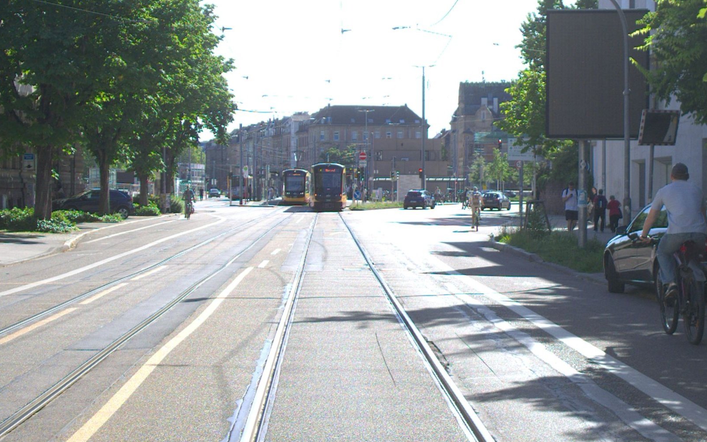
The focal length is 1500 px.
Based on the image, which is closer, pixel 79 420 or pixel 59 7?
pixel 79 420

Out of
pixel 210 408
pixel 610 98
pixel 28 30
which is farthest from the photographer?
pixel 28 30

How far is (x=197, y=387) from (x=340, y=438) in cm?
261

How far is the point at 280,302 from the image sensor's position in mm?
20015

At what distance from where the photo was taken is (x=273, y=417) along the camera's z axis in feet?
33.2

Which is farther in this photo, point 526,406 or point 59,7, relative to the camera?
point 59,7

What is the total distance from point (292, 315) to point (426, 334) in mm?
2614

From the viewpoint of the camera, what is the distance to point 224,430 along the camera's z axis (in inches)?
378

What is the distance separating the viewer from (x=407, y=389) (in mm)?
11391

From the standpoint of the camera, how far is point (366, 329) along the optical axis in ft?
52.8

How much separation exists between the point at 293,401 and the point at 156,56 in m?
44.6

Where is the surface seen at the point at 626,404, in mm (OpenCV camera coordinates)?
(1916, 1278, 10545)

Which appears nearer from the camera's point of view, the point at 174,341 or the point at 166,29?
the point at 174,341

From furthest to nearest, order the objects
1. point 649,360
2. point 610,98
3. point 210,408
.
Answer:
point 610,98, point 649,360, point 210,408

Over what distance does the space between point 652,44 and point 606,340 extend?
2208cm

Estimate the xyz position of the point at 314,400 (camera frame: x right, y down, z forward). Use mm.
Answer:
(-276, 1282, 10792)

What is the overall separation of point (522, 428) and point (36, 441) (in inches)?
118

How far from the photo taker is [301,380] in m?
11.9

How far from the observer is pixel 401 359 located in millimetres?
13398

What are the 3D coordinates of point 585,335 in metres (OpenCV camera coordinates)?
(2.39, 1.17, 15.49)

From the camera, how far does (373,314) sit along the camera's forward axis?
705 inches

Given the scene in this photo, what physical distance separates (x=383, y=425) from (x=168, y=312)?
9.51 m

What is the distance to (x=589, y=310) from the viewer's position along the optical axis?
61.3 ft
